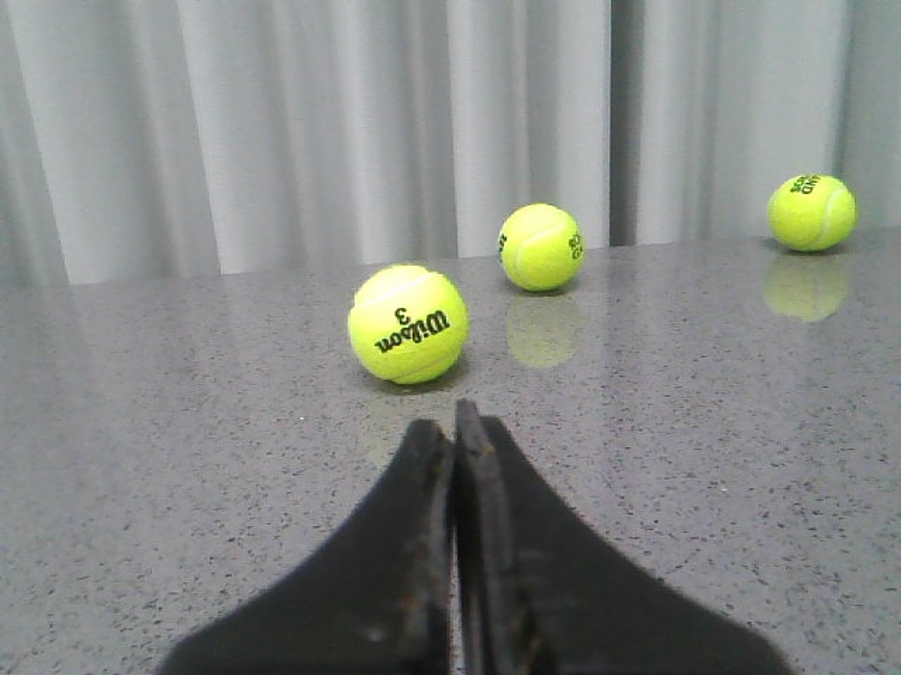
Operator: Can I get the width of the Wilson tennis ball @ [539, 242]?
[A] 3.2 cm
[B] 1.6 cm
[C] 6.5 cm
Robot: C
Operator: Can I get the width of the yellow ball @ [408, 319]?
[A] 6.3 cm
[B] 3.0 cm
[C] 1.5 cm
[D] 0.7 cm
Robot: A
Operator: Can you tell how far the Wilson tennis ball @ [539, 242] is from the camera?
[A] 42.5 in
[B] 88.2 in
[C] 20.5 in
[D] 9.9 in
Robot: C
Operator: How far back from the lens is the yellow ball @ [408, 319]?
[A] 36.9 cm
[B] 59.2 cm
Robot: A
